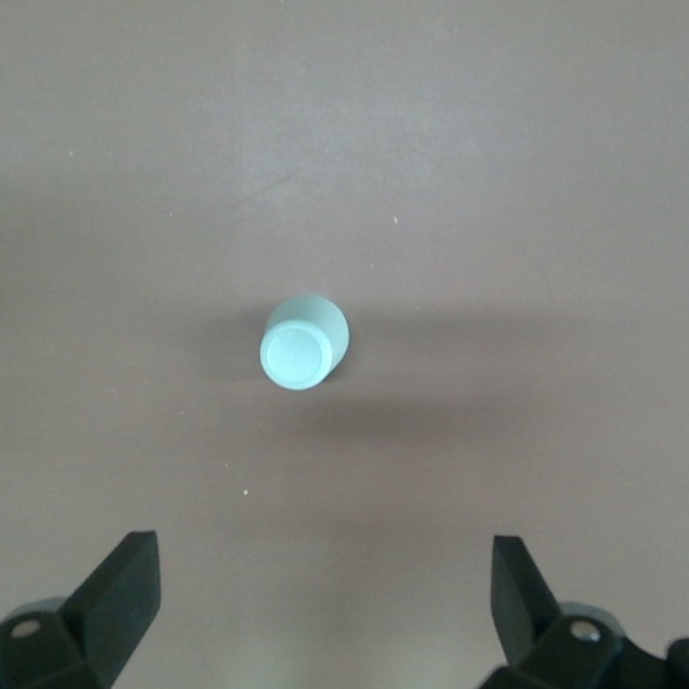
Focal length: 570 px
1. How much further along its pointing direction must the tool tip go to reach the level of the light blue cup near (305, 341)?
277 mm
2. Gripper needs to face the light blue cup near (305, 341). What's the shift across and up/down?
36 mm left and 29 mm up
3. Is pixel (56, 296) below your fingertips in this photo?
no
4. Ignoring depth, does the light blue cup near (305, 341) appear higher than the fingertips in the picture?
yes
